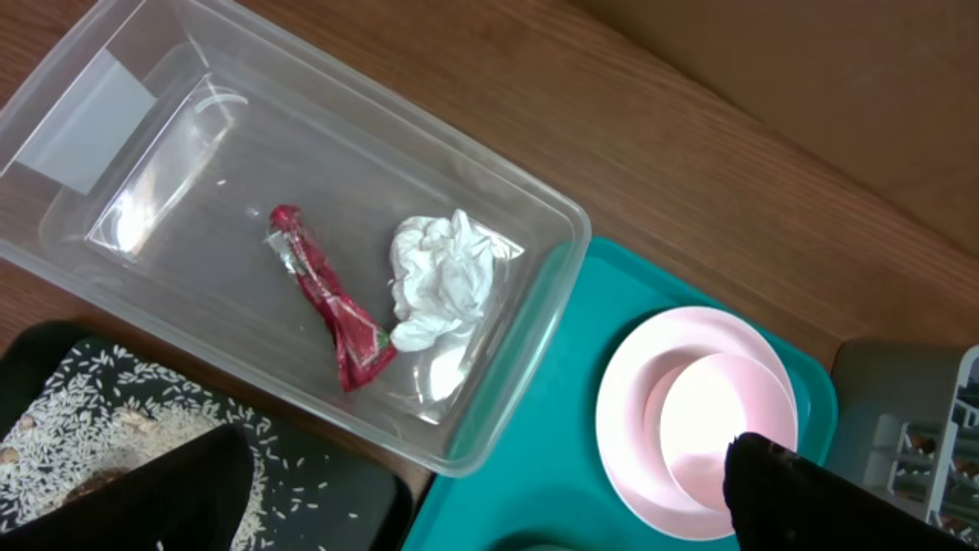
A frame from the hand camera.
TCP lateral offset to the red snack wrapper located at 364,351 - left: 9 centimeters
gripper advance to level with the red snack wrapper located at 364,351 - 22 centimeters
